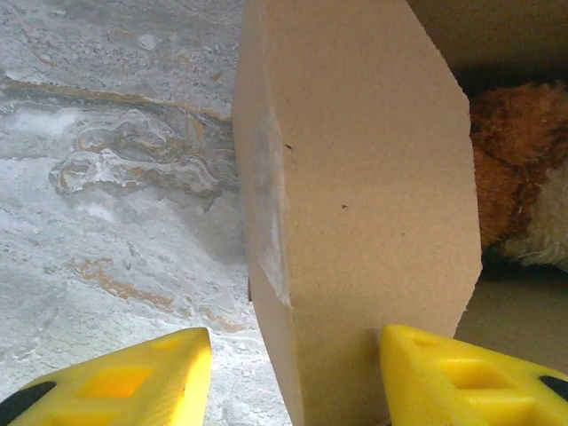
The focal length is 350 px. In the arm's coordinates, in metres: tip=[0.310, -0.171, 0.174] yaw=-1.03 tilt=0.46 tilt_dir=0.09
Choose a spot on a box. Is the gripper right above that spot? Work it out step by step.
Box: at (351, 106)
Where the gripper would land: (293, 344)
Gap right in the image ~ 0.017 m
Gap up in the image ~ 0.063 m
Image right, in the arm's axes = (cos(yaw), sin(yaw)) = (cos(-1.03), sin(-1.03)) = (0.515, -0.857)
Image up, in the arm's axes = (-sin(yaw), cos(yaw)) = (0.857, 0.515)
Move = gap right * image right + gap up * image up = 0.017 * (0.515, -0.857) + 0.063 * (0.857, 0.515) = (0.063, 0.018) m
New position = tip + move = (0.310, -0.171) + (0.063, 0.018) = (0.373, -0.153) m
Distance to move = sqrt(0.063**2 + 0.018**2) = 0.066 m
Lined up (within 0.02 m)? 0.066 >= 0.02, so no
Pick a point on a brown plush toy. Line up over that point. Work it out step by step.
Brown plush toy: at (519, 123)
Where the gripper would land: (293, 344)
Gap right in the image ~ 0.123 m
Gap up in the image ~ 0.075 m
Image right, in the arm's axes = (cos(yaw), sin(yaw)) = (cos(-1.03), sin(-1.03)) = (0.515, -0.857)
Image up, in the arm's axes = (-sin(yaw), cos(yaw)) = (0.857, 0.515)
Move = gap right * image right + gap up * image up = 0.123 * (0.515, -0.857) + 0.075 * (0.857, 0.515) = (0.128, -0.067) m
New position = tip + move = (0.310, -0.171) + (0.128, -0.067) = (0.438, -0.238) m
Distance to move = sqrt(0.128**2 + (-0.067)**2) = 0.144 m
Lined up already (within 0.02 m)? 0.144 >= 0.02, so no
